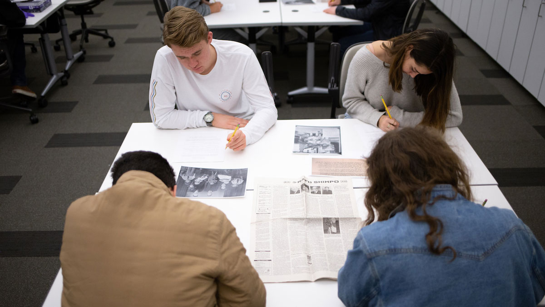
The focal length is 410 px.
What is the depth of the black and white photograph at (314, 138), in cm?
170.4
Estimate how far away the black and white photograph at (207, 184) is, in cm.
146.6
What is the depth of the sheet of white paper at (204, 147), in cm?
167.1
